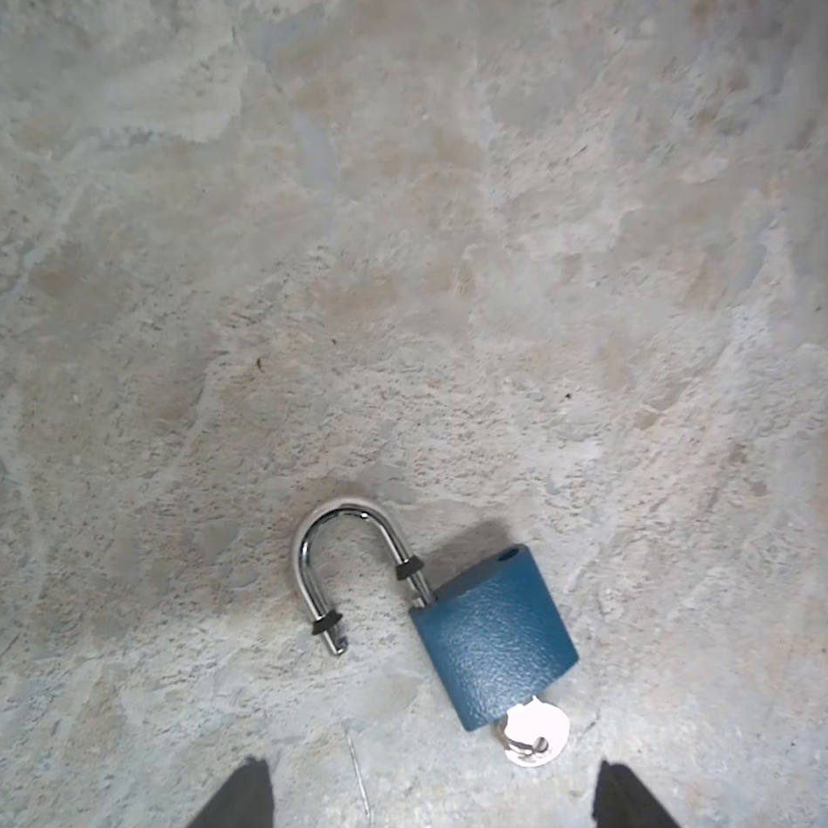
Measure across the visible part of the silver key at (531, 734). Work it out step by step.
Real size ~ 2.0 cm
Edge pixels: (504, 744), (569, 721)
Size in pixels = sqrt((569 - 504)**2 + (744 - 721)**2) = 69 px
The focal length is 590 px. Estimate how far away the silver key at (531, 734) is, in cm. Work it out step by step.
Depth = focal length * real size / size in pixels = 590 * 2.0 / 69 = 17.1 cm
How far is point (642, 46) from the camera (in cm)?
18.3
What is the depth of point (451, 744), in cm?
17.1
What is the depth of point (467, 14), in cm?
17.1
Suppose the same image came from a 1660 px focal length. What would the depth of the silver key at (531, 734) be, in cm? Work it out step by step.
Depth = focal length * real size / size in pixels = 1660 * 2.0 / 69 = 48.1 cm
